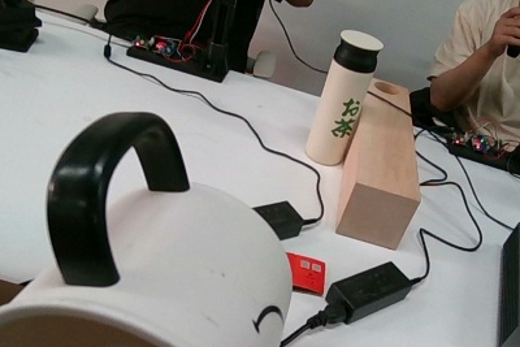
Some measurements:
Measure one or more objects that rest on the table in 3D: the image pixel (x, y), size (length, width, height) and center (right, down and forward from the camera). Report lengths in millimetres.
black power adapter: [360, 295], [109, 48, 25], [134, 148, 606] mm

